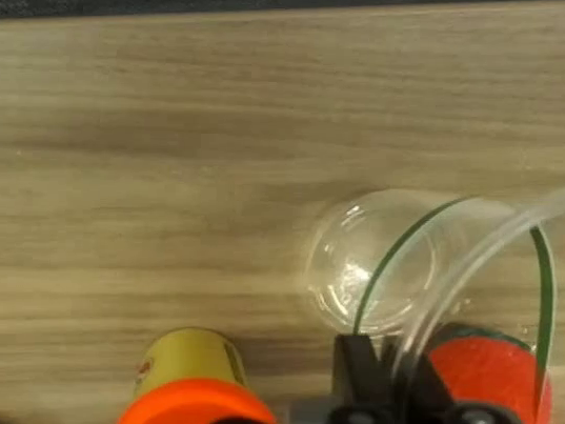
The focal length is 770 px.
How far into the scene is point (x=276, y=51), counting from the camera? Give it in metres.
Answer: 0.24 m
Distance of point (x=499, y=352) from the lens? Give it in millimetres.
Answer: 250 mm
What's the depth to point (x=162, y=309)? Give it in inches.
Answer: 10 in
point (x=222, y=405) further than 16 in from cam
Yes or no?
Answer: no
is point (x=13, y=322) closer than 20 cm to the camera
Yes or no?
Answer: no
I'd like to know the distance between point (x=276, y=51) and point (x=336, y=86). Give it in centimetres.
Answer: 2 cm
